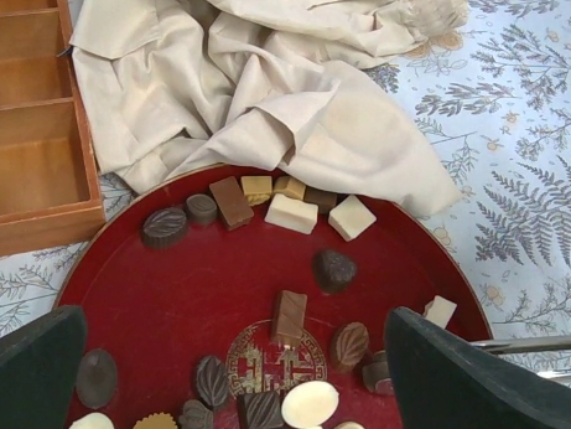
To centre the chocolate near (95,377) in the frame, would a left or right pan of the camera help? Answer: Left
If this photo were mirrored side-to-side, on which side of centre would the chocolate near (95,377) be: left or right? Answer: Right
